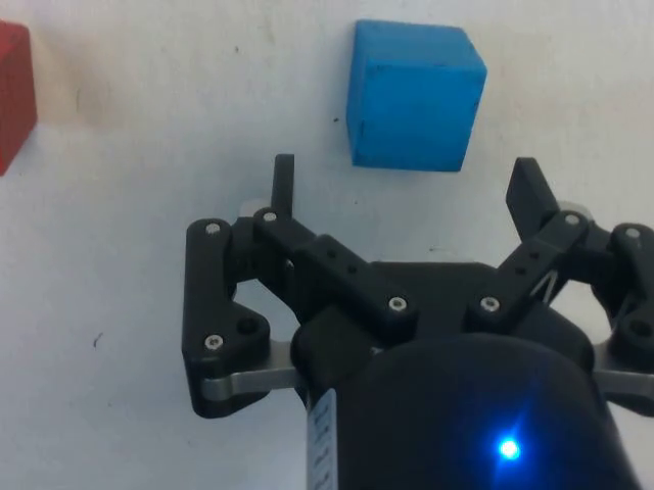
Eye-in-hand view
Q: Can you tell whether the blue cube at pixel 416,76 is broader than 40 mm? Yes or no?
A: yes
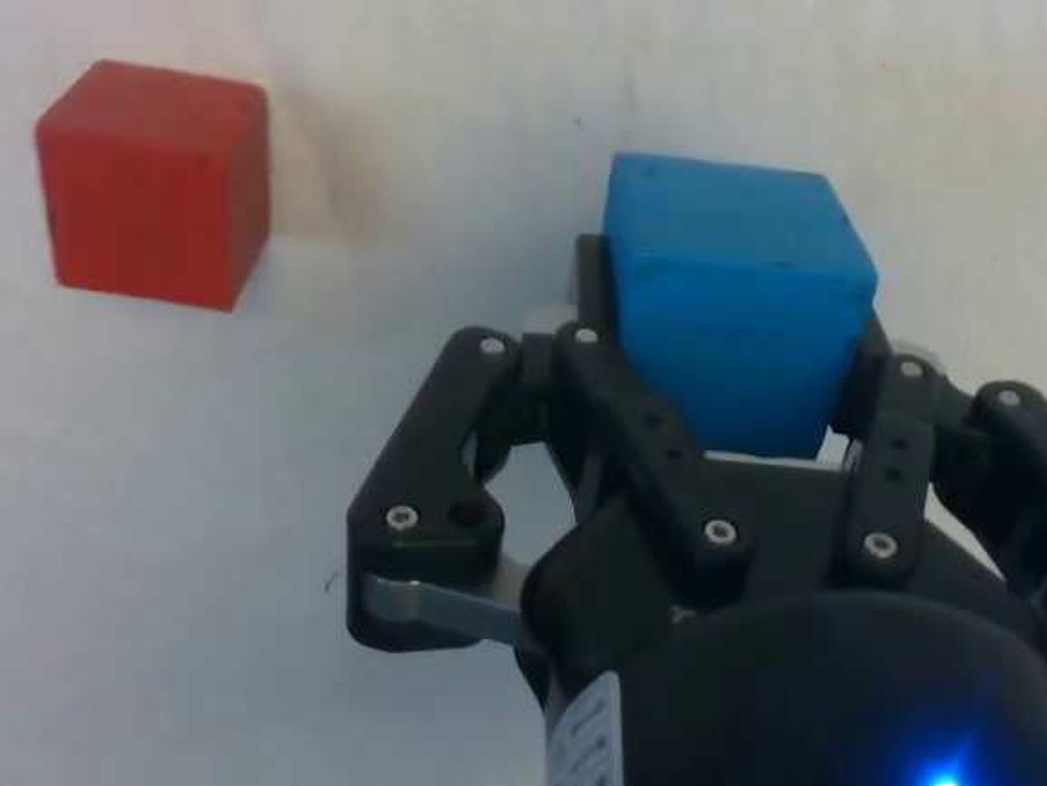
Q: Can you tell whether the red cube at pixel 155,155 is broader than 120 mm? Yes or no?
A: no
